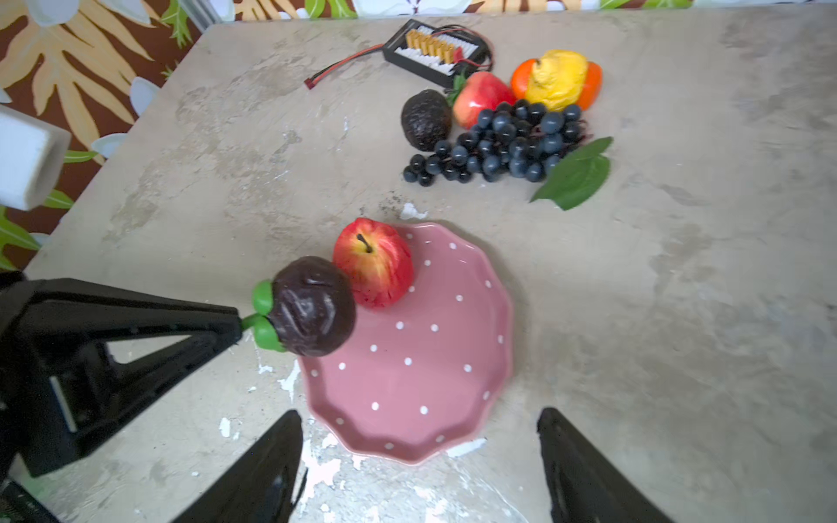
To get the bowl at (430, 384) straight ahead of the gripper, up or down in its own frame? Down.
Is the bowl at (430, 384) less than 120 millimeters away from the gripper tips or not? Nope.
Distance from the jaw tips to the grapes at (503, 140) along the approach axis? About 0.235 meters.
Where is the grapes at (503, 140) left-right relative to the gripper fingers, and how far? 0.080 meters to the right.
